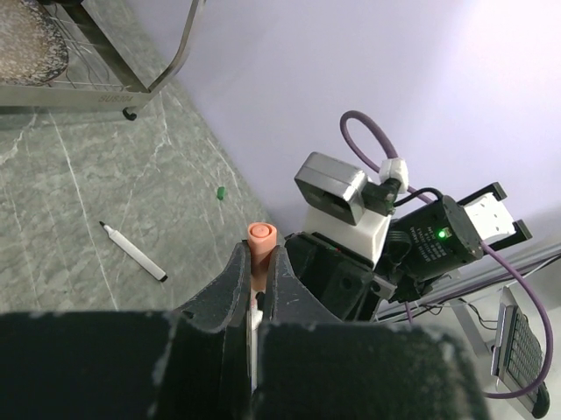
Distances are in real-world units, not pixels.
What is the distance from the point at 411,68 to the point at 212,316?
2.507ft

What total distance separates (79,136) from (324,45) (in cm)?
52.2

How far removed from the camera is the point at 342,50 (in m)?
0.724

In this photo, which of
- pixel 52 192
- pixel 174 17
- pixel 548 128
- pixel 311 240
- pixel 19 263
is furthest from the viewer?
pixel 174 17

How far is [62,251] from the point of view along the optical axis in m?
0.369

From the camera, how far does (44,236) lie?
0.361 m

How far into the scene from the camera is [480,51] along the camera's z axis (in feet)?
2.192

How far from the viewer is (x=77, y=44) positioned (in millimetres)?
533

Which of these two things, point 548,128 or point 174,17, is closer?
point 548,128

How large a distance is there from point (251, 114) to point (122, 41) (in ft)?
0.990

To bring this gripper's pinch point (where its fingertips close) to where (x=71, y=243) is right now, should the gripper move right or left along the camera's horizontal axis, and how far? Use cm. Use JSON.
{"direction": "left", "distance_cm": 22.7}

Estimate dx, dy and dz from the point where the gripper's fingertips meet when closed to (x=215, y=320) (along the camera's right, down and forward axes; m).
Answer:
(-0.007, 0.005, -0.079)

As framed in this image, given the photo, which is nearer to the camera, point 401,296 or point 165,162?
point 401,296

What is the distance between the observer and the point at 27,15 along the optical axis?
432mm

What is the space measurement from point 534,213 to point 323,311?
860 millimetres

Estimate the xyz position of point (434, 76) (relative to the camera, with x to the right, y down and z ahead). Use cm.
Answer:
(31.9, -28.0, 70.0)

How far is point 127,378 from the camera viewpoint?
0.030 meters

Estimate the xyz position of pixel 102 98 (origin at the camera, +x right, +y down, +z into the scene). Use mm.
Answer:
(-238, -154, 459)

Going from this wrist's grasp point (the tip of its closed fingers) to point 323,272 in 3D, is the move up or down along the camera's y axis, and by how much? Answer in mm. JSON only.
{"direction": "down", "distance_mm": 23}

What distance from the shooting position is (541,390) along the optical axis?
0.819 m

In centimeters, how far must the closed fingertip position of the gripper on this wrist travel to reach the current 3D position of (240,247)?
1.8

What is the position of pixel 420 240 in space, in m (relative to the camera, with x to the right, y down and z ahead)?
(0.109, 0.022, 0.263)

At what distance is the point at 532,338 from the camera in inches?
29.08

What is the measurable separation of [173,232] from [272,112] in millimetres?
407

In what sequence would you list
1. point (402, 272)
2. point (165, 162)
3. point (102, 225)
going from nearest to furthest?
1. point (402, 272)
2. point (102, 225)
3. point (165, 162)

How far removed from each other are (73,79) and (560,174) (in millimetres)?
925

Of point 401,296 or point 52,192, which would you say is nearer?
point 401,296
